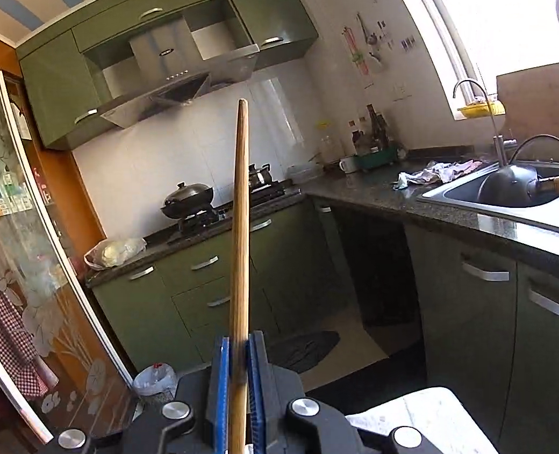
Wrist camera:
### What's the as-the-crow-flies distance from point (x=122, y=287) to point (x=25, y=217)? Answer in feet. Roughly is fine.
2

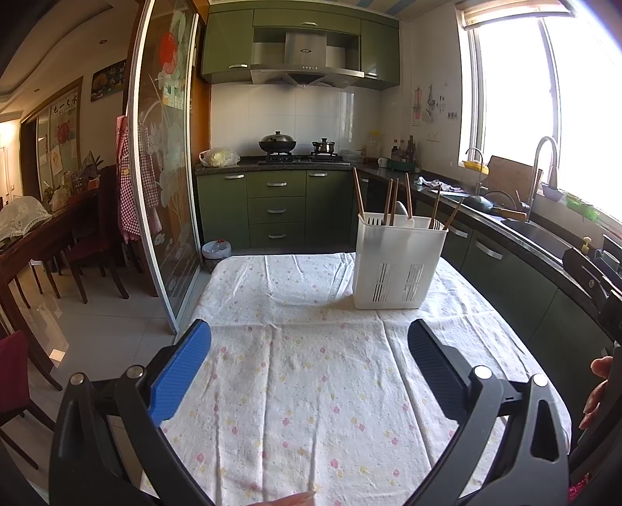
### What's the as-the-crow-flies distance from point (x=196, y=292) to the white slotted utensil holder seen at (x=397, y=269)? Answer in feet. Roughly is fine.
5

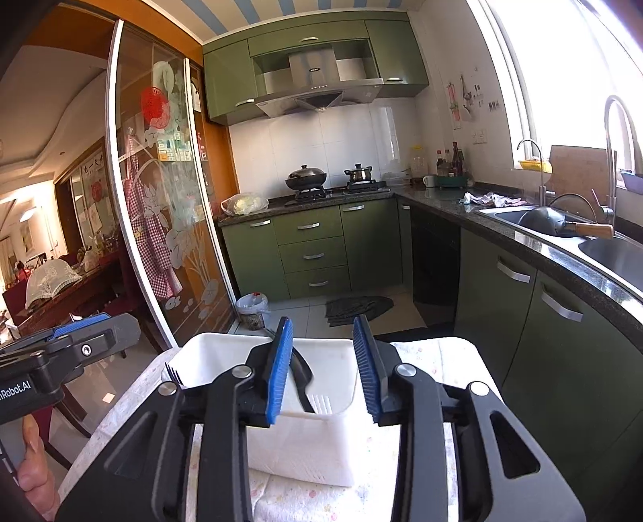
### What's the as-the-crow-flies distance from the fork seen at (x=173, y=371) to point (x=339, y=167)? Answer in feet. Roughly is fine.
7

